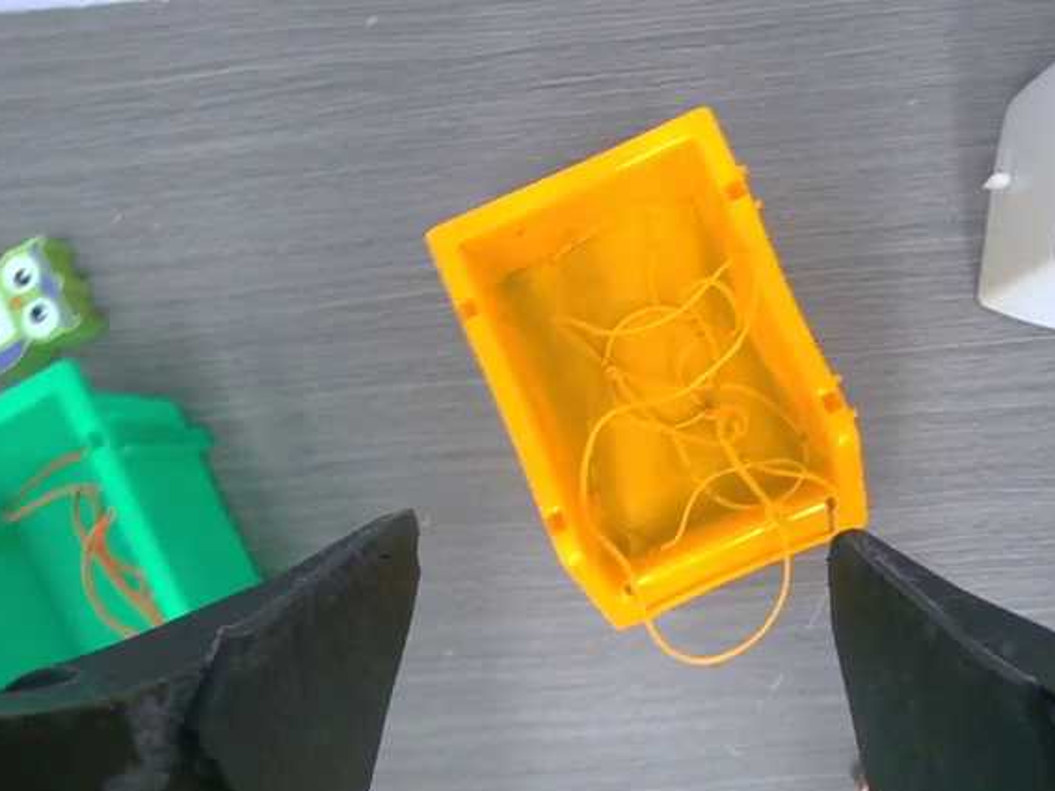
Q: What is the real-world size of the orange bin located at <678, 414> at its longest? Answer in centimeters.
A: 18.0 cm
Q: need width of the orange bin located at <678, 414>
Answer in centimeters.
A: 11.8 cm
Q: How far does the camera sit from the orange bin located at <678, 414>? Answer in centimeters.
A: 38.2 cm
